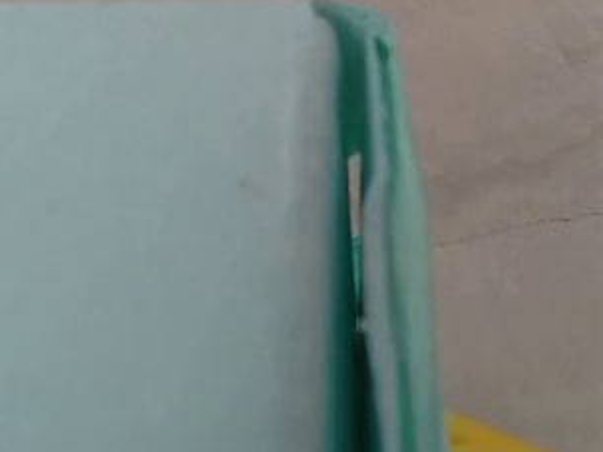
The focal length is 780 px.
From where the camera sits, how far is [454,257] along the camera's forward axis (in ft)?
0.629

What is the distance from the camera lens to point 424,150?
0.201 meters

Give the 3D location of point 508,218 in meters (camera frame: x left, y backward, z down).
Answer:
(-0.051, -0.191, -0.002)

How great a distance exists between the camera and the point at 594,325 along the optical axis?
17.9cm

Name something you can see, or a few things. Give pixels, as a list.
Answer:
- paper box [12,299]

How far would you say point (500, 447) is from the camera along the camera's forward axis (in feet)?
0.259

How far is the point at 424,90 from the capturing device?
206 mm

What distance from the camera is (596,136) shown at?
0.190 meters

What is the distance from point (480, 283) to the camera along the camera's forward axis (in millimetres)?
189

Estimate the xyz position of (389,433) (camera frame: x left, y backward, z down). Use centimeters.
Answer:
(-0.9, -8.2, 2.1)

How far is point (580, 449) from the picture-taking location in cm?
17.3
